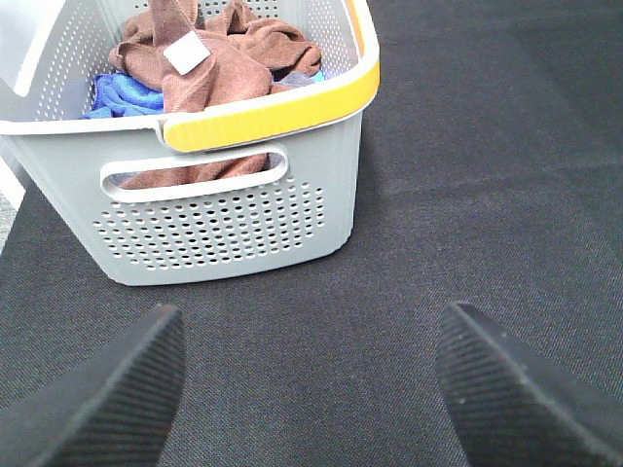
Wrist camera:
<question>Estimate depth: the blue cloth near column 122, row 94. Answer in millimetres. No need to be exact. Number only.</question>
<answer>479</answer>
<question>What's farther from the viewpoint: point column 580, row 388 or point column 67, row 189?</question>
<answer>point column 67, row 189</answer>
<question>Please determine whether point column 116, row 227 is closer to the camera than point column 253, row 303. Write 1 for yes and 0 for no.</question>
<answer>1</answer>
